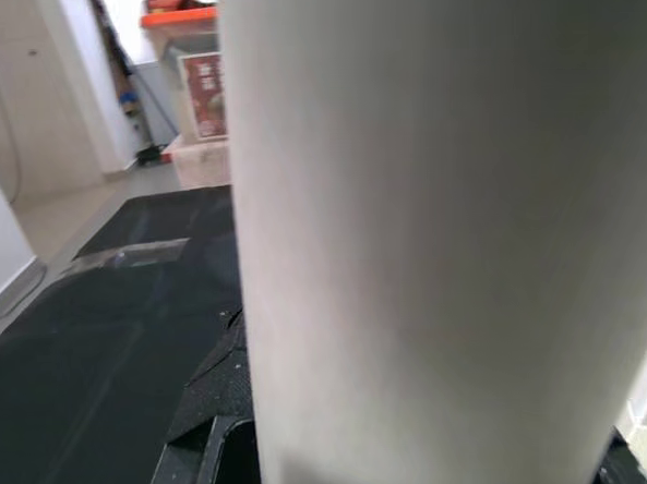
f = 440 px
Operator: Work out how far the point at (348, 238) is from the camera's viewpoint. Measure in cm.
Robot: ~4.7 cm
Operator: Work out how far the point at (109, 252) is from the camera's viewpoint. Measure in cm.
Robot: ~60.5 cm
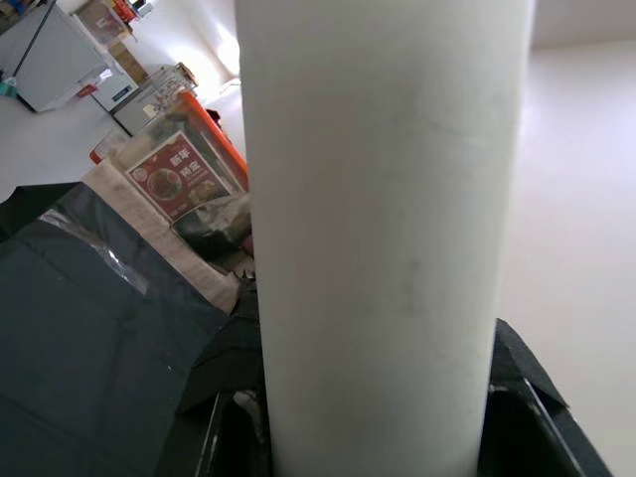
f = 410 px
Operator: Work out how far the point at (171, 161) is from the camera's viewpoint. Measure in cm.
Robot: ~112.4 cm
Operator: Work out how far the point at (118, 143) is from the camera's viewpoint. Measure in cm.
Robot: ~111.0 cm
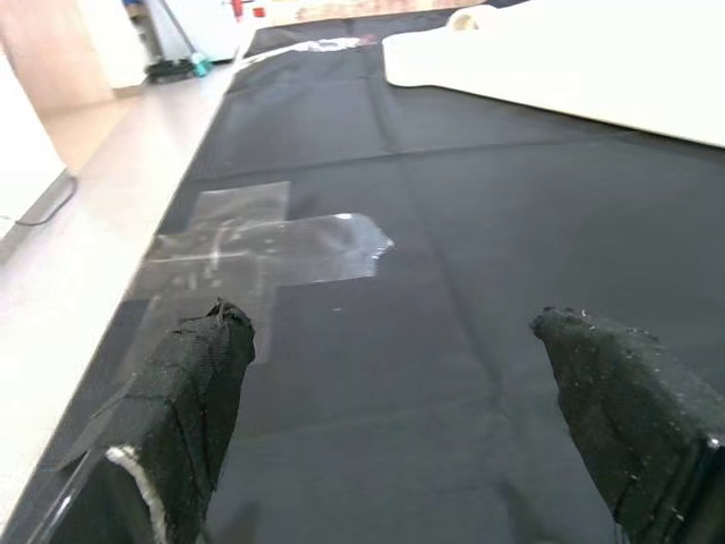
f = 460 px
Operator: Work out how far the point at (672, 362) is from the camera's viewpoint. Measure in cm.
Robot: ~7.2 cm
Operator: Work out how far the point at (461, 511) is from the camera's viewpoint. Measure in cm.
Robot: ~15.7 cm
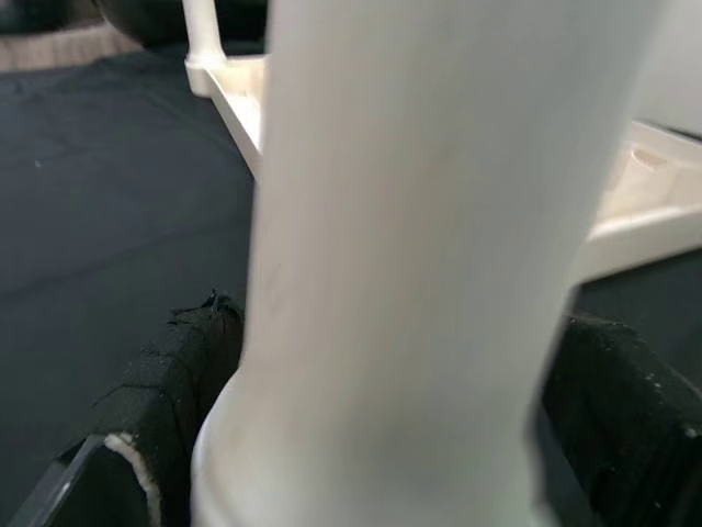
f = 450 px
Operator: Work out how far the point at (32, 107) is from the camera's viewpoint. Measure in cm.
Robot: ~52.1 cm
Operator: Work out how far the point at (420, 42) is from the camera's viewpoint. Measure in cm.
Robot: ~8.8 cm
